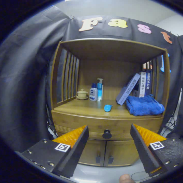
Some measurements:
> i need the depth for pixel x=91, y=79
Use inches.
26.7 inches
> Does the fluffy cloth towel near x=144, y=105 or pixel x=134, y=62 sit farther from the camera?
pixel x=134, y=62
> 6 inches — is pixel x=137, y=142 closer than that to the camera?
yep
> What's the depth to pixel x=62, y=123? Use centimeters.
35.1 centimeters
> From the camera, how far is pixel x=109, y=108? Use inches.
14.6 inches
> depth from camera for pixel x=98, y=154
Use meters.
0.337 meters
